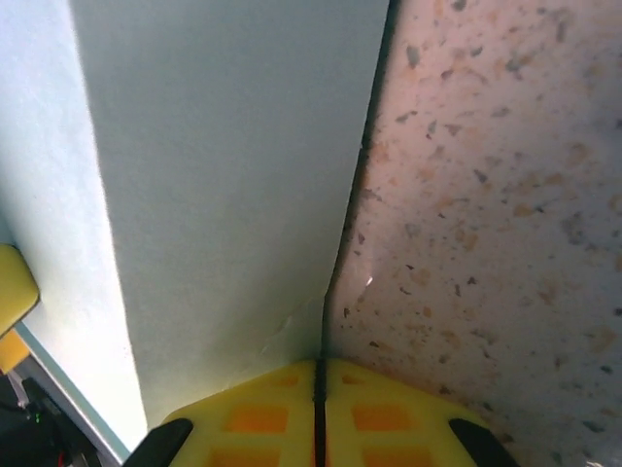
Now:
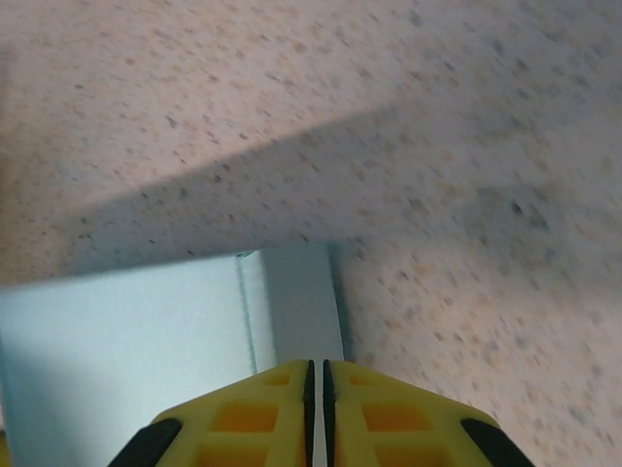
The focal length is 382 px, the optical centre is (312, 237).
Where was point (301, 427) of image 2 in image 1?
on the gripper
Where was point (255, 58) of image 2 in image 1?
out of view
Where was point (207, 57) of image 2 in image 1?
out of view
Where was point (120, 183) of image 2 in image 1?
out of view
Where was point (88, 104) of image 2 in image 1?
out of view
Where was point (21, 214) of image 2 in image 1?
out of view
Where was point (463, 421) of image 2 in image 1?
on the gripper
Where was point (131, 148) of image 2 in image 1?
out of view
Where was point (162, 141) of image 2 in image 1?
out of view
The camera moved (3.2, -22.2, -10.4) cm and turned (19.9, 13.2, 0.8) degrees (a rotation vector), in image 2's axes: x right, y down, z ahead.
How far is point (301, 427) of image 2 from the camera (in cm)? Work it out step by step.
Match in image 1: it moves with the camera, so can't triangulate
Depth by eye ≈ 6.2 cm
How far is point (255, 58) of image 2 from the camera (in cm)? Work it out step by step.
Match in image 1: out of view, so can't triangulate
Depth by eye ≈ 15.0 cm
